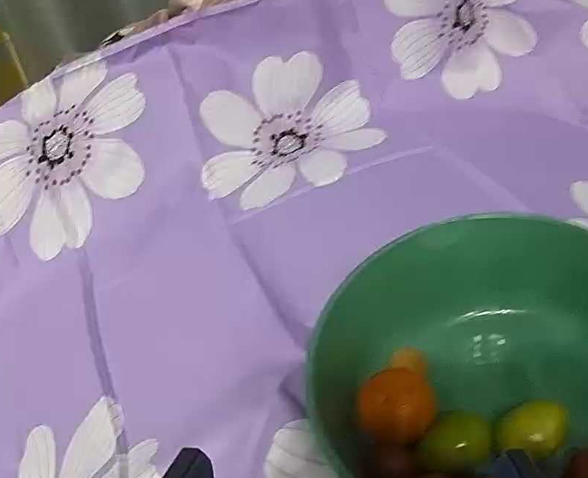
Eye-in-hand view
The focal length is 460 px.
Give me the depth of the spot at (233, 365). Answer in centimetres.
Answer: The depth is 31.3 cm.
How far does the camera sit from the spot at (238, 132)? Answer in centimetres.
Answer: It's 57.2 cm away.
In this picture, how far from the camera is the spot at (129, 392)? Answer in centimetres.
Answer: The depth is 33.0 cm.
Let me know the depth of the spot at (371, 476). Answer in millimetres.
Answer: Somewhere near 205 mm.
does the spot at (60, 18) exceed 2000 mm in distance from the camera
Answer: no
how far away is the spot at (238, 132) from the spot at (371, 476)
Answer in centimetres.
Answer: I'd say 46.2 cm.
